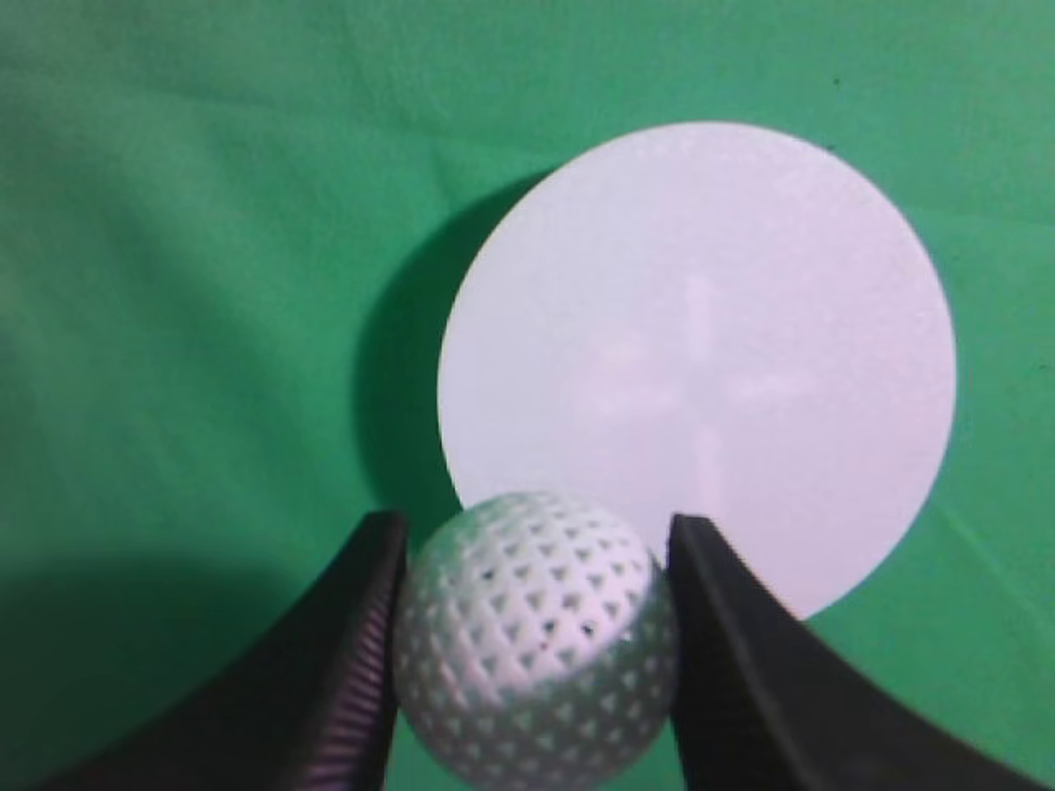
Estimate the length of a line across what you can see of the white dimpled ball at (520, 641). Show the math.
True span ≈ 3.4 cm
Endpoints: (396, 641), (675, 641)
Span in the image = 675 − 396 = 279 px
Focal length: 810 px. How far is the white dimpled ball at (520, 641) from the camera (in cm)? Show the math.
Depth = focal length × true span ÷ span in the image = 810 × 3.4 ÷ 279 = 9.9 cm
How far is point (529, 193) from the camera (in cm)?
17.7
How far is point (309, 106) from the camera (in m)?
0.194
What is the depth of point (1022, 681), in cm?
18.8
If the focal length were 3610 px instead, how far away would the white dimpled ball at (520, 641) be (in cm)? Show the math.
Depth = focal length × true span ÷ span in the image = 3610 × 3.4 ÷ 279 = 44.0 cm
